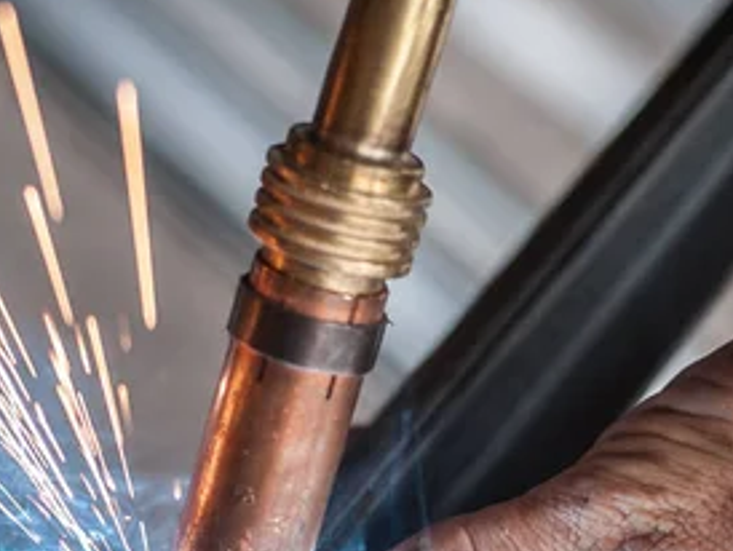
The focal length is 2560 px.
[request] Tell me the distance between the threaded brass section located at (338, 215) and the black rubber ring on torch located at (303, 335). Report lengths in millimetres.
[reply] 20
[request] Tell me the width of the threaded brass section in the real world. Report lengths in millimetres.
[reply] 23
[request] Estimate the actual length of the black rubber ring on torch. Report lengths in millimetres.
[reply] 21
